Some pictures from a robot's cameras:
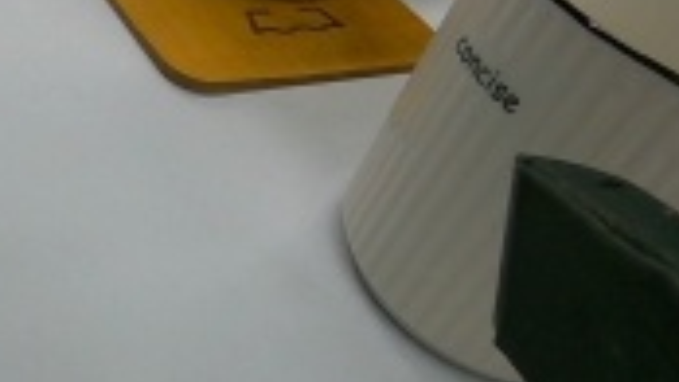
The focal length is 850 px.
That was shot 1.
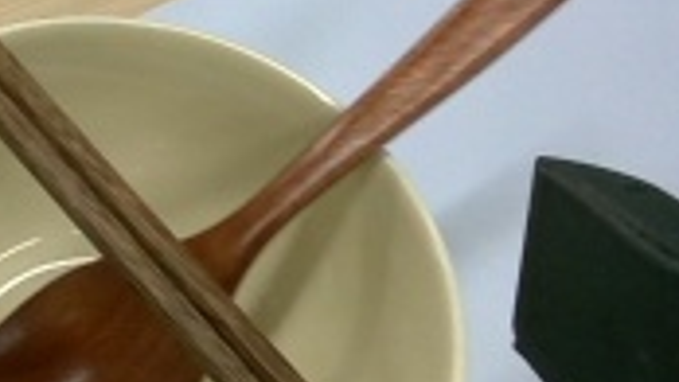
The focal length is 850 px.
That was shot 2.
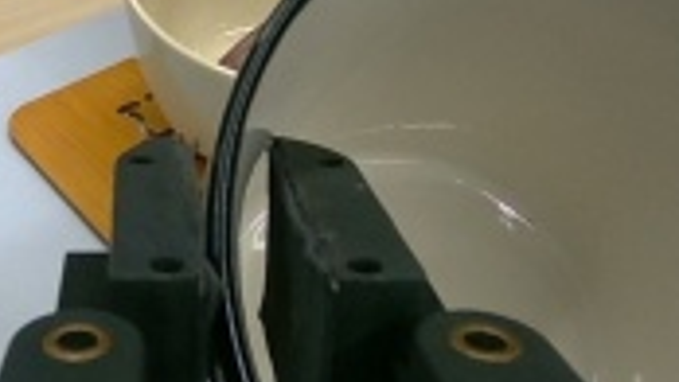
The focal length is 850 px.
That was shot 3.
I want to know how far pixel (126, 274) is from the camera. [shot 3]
approx. 7.4 centimetres
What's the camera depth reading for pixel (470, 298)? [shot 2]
approx. 25.4 centimetres
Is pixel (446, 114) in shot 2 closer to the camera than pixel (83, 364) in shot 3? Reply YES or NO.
NO
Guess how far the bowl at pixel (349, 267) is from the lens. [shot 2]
approx. 18.7 centimetres
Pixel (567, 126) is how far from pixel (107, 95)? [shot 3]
approx. 18.9 centimetres
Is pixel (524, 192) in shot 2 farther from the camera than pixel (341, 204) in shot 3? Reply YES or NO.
YES
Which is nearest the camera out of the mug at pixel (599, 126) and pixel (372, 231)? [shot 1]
the mug at pixel (599, 126)
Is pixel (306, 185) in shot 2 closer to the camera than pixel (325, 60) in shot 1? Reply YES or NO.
YES
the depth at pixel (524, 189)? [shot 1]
approx. 10.0 centimetres
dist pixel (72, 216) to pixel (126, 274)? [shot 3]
approx. 20.9 centimetres
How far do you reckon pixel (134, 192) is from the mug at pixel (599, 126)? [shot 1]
approx. 11.5 centimetres
